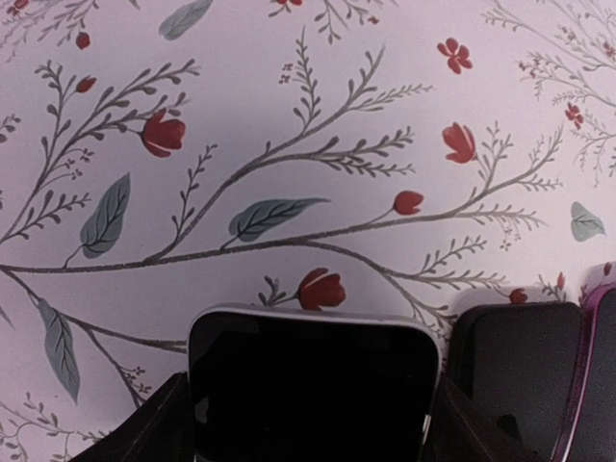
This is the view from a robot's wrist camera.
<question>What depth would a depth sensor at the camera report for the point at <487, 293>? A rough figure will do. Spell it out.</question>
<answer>one hundred eight millimetres</answer>
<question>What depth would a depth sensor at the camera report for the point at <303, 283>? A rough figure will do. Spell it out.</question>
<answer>one hundred two millimetres</answer>
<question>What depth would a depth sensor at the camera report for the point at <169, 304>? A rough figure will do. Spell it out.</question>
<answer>ninety-seven millimetres</answer>
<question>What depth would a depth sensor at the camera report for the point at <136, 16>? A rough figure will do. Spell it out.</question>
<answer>one hundred one millimetres</answer>
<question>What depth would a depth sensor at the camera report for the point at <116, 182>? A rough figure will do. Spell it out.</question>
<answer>ninety-eight millimetres</answer>
